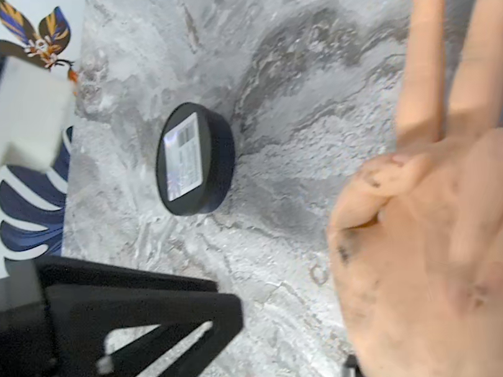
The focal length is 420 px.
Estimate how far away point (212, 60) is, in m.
0.337
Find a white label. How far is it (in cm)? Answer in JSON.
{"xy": [181, 140], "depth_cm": 32.1}
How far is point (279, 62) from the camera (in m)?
0.282
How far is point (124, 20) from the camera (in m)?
0.456
